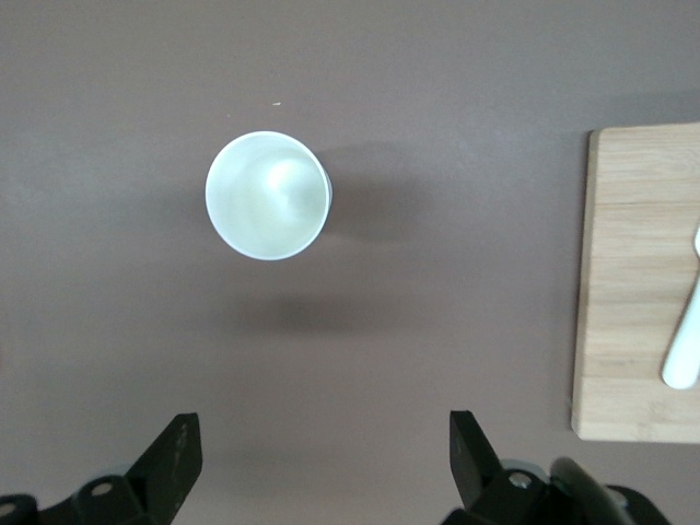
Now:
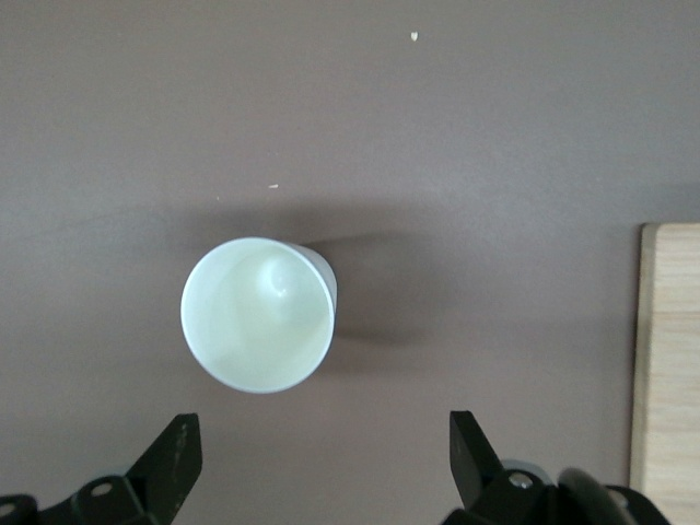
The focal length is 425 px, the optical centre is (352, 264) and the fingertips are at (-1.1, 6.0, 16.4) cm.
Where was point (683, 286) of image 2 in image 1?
[620, 180]
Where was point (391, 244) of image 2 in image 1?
[378, 153]
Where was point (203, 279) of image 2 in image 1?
[225, 168]
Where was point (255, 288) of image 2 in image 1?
[265, 191]
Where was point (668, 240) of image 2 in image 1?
[609, 141]
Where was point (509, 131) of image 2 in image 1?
[478, 51]
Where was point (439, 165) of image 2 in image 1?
[418, 82]
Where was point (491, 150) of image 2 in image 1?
[463, 67]
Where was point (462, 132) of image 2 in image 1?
[438, 52]
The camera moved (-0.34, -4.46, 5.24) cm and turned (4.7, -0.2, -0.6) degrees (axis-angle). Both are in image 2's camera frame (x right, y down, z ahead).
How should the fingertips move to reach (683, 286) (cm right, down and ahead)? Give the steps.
Same point in image 1: (620, 180)
Lens distortion: small
Corrected for the turn = (620, 180) rotated by (-4.7, 0.2, 0.6) degrees = (619, 218)
Disparity in y = 218 - 286 = -68 px
Pixels from centre = 218 - 264 = -46 px
Depth = (focal length * move down - pixels from centre * move ahead) / disparity = (425 * (-4.46) - (-46) * 5.24) / (-68) = (-1895.5 - (-241.04)) / (-68) = -1654.46 / (-68) = 24.3 cm
Right of the camera: about 19.1 cm
Down from the camera: about 1.3 cm
From the fingertips = (right, down, depth) - fingertips = (19.1, 1.3, 24.3) - (-1.1, 6.0, 16.4) = (20.2, -4.7, 7.9) cm
Between the fingers? no
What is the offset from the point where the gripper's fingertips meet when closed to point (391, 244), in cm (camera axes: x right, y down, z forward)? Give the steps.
Same point in image 1: (378, 153)
Lens distortion: small
Corrected for the turn = (378, 153) rotated by (-4.7, 0.2, 0.6) degrees = (380, 190)
Disparity in y = 190 - 244 = -54 px
Pixels from centre = 190 - 264 = -74 px
Depth = (focal length * move down - pixels from centre * move ahead) / disparity = (425 * (-4.46) - (-74) * 5.24) / (-54) = (-1895.5 - (-387.76)) / (-54) = -1507.74 / (-54) = 27.9 cm
Right of the camera = (x - centre x) * depth / focal length = (391 - 352) * 27.9 / 425 = 2.6 cm
Down from the camera = (y - centre y) * depth / focal length = (244 - 264) * 27.9 / 425 = -1.3 cm
From the fingertips = (right, down, depth) - fingertips = (2.6, -1.3, 27.9) - (-1.1, 6.0, 16.4) = (3.7, -7.3, 11.5) cm
Between the fingers? no
